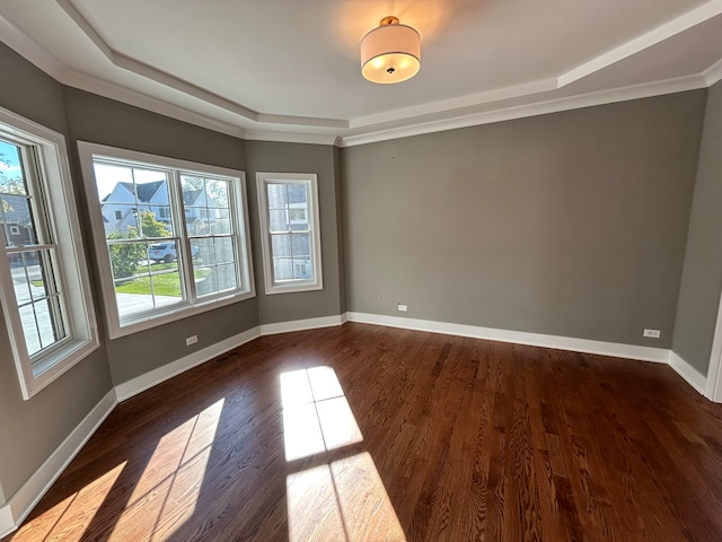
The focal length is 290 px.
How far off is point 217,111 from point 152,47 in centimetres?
94

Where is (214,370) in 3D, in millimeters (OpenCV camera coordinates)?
(-1546, 1057, 3100)

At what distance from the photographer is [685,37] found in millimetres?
1934

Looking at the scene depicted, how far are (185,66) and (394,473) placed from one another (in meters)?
3.30

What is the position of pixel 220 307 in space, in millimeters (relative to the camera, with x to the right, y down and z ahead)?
(-1673, 437, 3488)

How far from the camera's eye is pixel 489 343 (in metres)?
3.60

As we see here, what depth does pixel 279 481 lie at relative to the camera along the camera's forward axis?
5.68 feet

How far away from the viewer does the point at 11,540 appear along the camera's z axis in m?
1.45

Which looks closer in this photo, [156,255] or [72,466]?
[72,466]

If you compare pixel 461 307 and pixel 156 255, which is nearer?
pixel 156 255

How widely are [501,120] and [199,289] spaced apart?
392cm

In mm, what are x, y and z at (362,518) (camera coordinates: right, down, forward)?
(9, 1270, 1502)

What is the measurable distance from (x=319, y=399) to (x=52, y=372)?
1804 mm

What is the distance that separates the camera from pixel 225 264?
144 inches

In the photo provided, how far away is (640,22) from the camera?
1.89 meters

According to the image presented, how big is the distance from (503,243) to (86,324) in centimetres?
410

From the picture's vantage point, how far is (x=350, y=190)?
14.0ft

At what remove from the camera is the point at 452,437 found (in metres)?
2.07

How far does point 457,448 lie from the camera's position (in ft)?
6.43

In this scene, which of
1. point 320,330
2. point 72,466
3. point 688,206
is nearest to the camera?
point 72,466

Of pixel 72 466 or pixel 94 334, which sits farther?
pixel 94 334

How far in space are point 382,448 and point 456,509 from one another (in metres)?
0.56

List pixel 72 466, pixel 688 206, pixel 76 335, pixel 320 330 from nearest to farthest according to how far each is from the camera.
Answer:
pixel 72 466, pixel 76 335, pixel 688 206, pixel 320 330
